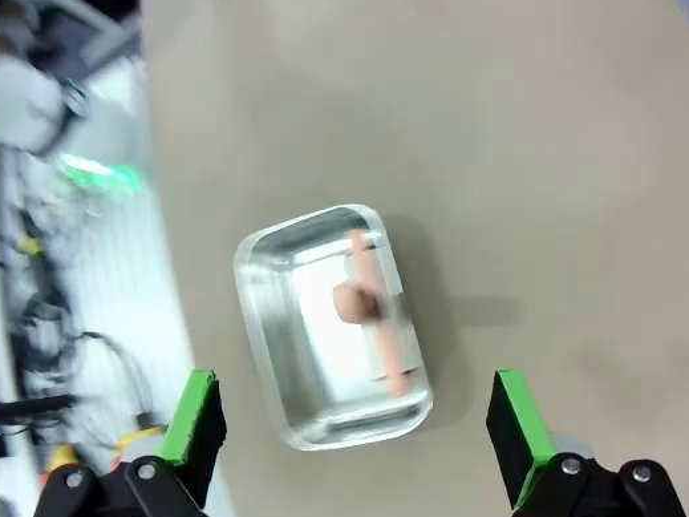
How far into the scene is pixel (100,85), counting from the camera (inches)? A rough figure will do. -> Close to 29 in.
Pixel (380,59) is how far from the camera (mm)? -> 430 mm or so.
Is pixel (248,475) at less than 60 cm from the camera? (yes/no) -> Yes
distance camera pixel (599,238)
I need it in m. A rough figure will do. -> It's about 0.35 m away.
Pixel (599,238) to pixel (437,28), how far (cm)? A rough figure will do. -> Around 24 cm, point to point.
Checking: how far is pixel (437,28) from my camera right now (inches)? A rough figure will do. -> It's about 16 in away.
